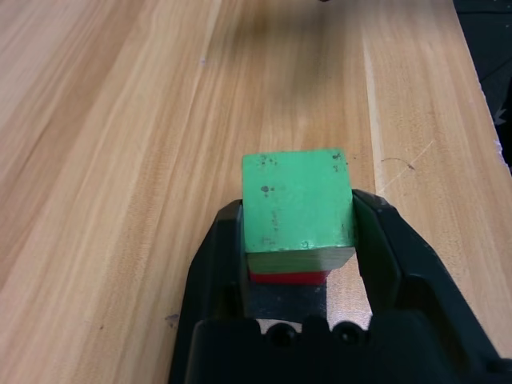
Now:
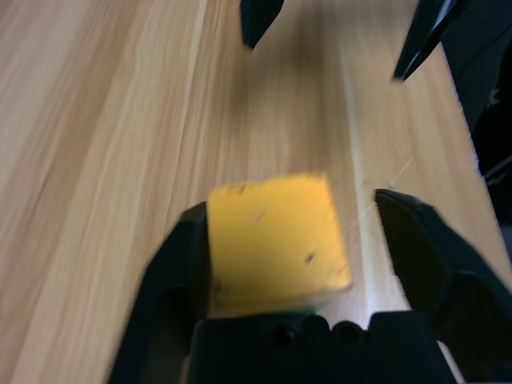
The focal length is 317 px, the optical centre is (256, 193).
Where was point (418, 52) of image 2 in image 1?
moved
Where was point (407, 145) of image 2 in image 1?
[429, 127]
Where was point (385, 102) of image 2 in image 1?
[406, 85]
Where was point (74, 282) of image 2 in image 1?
[62, 236]
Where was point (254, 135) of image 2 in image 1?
[269, 105]
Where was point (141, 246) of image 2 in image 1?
[140, 206]
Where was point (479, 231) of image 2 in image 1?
[503, 217]
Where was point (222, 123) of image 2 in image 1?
[237, 91]
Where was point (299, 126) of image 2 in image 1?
[317, 101]
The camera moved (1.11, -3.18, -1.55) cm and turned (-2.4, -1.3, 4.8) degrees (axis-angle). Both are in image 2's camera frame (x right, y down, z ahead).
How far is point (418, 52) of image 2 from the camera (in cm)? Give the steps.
Same point in image 1: it moved, so can't triangulate
Depth ≈ 11.9 cm
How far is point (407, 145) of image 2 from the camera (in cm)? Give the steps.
Same point in image 1: (429, 127)
Lens distortion: small
Without the rotation = (429, 127) rotated by (2.4, 1.3, -4.8) degrees = (433, 97)
Parallax in y = 97 - 145 = -48 px
Pixels from centre = 97 - 193 = -96 px
Depth = (focal length * move down - pixels from centre * move ahead) / parallax = (317 * (-3.18) - (-96) * (-1.55)) / (-48) = (-1008.06 - 148.8) / (-48) = -1156.86 / (-48) = 24.1 cm
